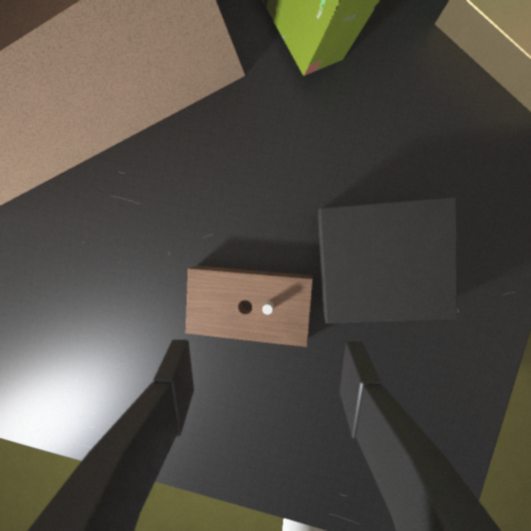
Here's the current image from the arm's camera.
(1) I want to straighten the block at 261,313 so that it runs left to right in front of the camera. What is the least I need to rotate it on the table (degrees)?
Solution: 4 degrees.
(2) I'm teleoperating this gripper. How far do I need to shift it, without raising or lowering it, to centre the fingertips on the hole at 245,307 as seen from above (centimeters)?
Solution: 4 centimetres.
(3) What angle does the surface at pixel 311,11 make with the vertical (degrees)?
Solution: 23 degrees.
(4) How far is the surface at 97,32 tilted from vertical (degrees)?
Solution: 0 degrees.
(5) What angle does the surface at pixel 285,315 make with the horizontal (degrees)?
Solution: 0 degrees.
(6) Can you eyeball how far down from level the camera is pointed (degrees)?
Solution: 80 degrees.
